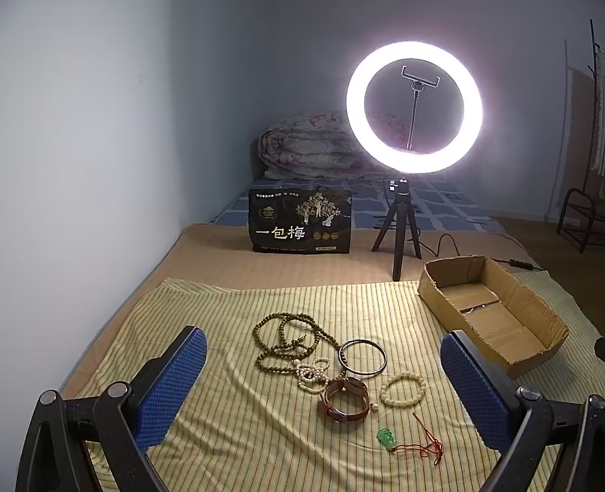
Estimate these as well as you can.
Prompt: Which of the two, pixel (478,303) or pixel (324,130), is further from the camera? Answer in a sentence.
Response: Pixel (324,130) is the more distant one.

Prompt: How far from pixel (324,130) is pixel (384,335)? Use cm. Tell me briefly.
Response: Best guess: 105.2 centimetres.

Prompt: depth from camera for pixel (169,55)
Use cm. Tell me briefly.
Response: Approximately 54.7 centimetres.

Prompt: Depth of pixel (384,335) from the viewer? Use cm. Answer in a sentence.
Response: It's about 42.4 centimetres away.

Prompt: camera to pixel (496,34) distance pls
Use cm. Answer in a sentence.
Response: It's roughly 120.3 centimetres from the lens.

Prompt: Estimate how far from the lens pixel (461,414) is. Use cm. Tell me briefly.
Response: 27.7 centimetres or so.

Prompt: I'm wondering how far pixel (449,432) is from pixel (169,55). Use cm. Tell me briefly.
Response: 92.5 centimetres

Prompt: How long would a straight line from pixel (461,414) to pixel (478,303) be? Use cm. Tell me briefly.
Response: Straight line: 24.9 centimetres.

